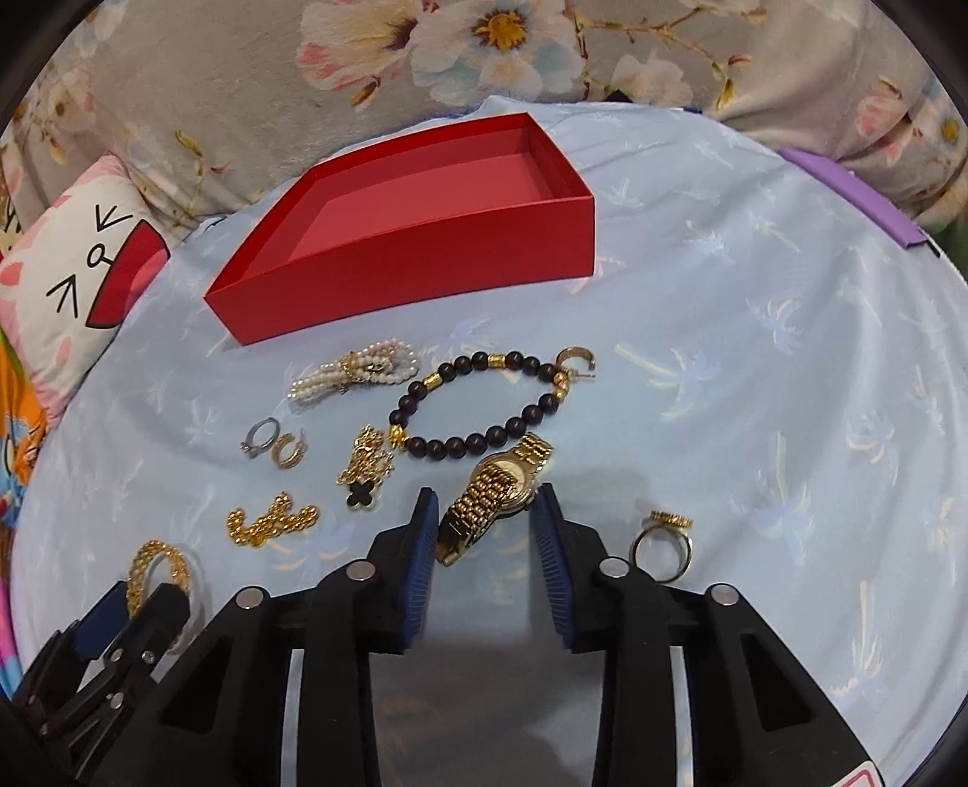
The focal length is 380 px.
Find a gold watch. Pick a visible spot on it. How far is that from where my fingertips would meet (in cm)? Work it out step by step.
Where the fingertips would meet: pixel (489, 510), depth ≈ 12.9 cm
Gold watch: pixel (493, 494), depth ≈ 12.3 cm
Forward = object depth - fingertip depth = 12.3 - 12.9 = -0.6 cm
Right of the fingertips ≈ 0.1 cm
Down from the fingertips ≈ -0.7 cm
Straight-line distance = sqrt(forward^2 + right^2 + down^2) = sqrt((-0.6)^2 + 0.1^2 + (-0.7)^2) = 0.9 cm
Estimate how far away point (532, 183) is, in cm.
28.0
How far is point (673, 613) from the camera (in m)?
0.064
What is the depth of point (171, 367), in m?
0.237
